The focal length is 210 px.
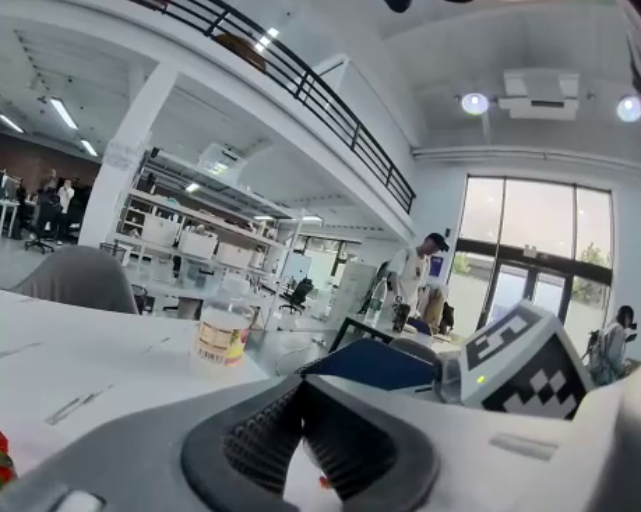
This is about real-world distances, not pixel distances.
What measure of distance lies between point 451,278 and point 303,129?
4173 mm

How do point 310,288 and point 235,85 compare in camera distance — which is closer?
point 235,85

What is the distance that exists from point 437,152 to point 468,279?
303.6cm

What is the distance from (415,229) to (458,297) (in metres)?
1.874

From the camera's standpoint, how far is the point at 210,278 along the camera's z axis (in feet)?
7.012

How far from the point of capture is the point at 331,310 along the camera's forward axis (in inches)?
215.31

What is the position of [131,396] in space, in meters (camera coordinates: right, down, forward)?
(-0.198, 0.146, 0.144)

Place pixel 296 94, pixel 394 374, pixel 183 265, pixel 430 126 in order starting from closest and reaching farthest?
pixel 394 374 < pixel 183 265 < pixel 296 94 < pixel 430 126

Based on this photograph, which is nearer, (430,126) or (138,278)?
(138,278)

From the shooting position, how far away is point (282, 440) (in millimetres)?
74

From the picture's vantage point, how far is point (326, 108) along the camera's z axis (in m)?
2.963

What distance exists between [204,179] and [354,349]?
2240 mm

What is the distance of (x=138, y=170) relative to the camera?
1.722m

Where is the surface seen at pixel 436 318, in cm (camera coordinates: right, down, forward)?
(225.8, 117.8, 372.6)

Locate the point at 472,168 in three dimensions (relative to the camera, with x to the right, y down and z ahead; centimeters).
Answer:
(368.1, -217.7, 442.6)

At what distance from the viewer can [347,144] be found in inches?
129.07

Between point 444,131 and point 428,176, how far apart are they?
4.390 feet

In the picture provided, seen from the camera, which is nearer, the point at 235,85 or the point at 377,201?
the point at 235,85

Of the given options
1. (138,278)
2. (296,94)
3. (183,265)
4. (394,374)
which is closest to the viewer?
(394,374)

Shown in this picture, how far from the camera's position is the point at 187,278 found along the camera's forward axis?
80.70 inches

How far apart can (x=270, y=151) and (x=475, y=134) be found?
4964 millimetres

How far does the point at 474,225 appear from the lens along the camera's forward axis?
14.057 ft

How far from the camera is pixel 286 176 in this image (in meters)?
3.924
